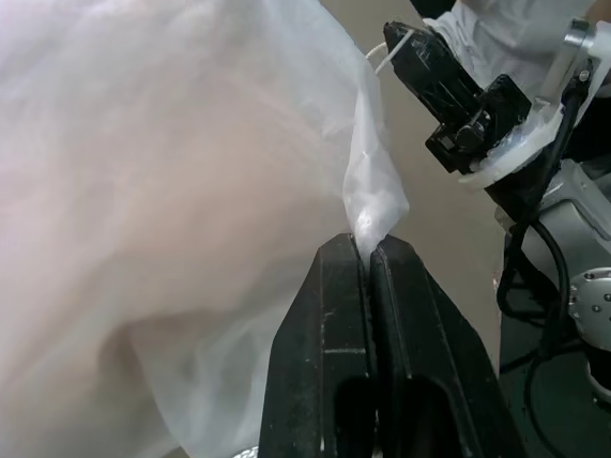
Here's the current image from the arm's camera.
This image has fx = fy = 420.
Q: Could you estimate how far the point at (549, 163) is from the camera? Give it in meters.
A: 0.224
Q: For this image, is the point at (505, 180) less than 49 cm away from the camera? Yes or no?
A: Yes
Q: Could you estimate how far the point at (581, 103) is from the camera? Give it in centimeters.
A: 21.1
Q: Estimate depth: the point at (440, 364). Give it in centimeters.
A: 6.0
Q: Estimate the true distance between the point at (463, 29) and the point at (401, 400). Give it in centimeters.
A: 103.4
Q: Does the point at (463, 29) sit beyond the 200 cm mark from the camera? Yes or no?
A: No
